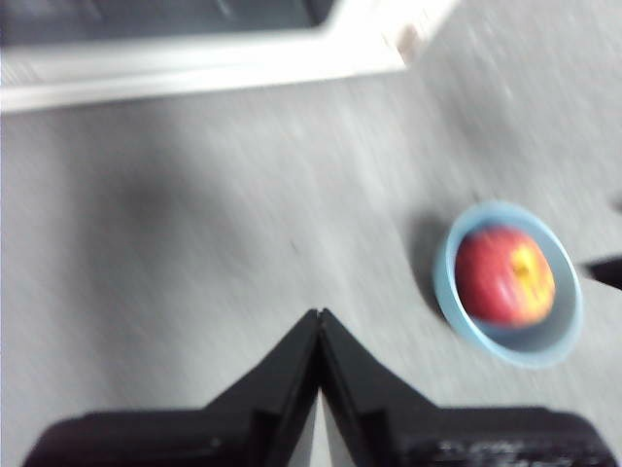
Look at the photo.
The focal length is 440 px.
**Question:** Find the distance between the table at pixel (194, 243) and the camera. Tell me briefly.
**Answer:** Looks like 335 millimetres.

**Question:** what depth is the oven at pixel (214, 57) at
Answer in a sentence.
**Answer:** The depth is 325 millimetres.

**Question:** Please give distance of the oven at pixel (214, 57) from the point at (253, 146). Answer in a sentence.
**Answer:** My estimate is 77 millimetres.

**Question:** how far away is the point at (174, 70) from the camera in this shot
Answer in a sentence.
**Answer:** I'd estimate 323 millimetres.

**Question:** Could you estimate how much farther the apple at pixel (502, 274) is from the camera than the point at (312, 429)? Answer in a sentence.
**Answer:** I'd say 229 millimetres.

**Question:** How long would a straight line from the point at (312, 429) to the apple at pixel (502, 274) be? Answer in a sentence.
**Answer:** The distance is about 270 millimetres.

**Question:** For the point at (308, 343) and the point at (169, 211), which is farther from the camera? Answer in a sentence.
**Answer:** The more distant is the point at (169, 211).

